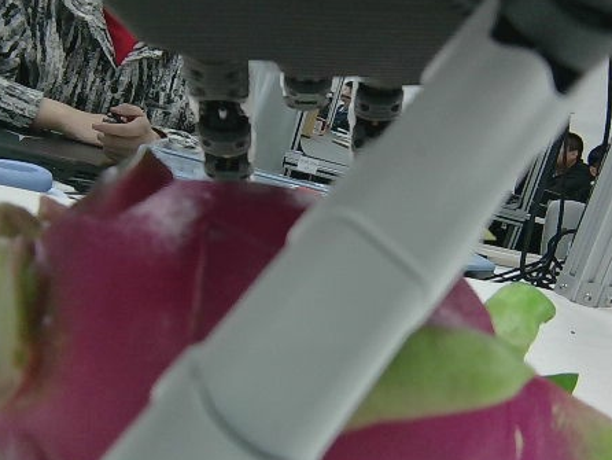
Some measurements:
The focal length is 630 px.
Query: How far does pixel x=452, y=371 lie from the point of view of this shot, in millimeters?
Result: 102 mm
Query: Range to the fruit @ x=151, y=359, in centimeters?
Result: 9.8 cm
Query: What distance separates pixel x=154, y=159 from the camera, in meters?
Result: 0.134 m
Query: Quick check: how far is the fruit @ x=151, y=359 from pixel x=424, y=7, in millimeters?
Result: 65 mm
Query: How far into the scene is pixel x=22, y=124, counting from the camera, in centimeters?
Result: 99.1 cm
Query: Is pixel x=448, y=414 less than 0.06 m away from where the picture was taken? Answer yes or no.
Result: no
